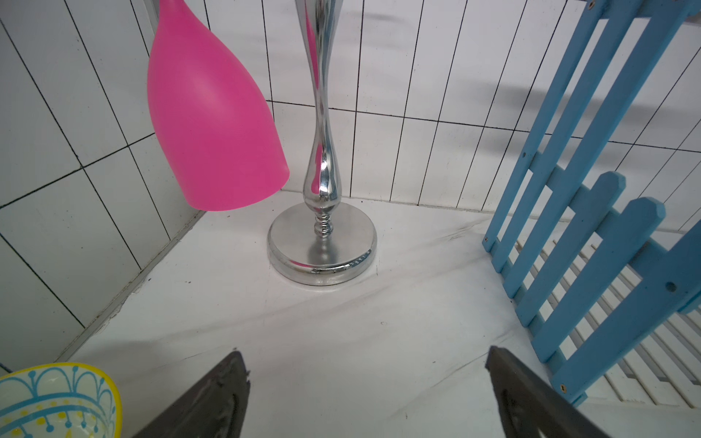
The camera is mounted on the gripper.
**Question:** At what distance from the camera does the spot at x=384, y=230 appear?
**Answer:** Roughly 15 inches.

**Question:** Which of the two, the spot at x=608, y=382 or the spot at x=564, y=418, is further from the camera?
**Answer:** My answer is the spot at x=608, y=382.

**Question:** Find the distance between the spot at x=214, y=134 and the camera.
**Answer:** Somewhere near 6 inches.

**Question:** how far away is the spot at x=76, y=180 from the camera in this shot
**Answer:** The camera is 10 inches from the spot at x=76, y=180.

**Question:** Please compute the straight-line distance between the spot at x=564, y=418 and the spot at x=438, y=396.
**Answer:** 7 inches or so.

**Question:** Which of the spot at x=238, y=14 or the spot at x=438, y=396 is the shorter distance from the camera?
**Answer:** The spot at x=438, y=396 is in front.

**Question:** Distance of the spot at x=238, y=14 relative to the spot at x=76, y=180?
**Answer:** Best guess: 11 inches.

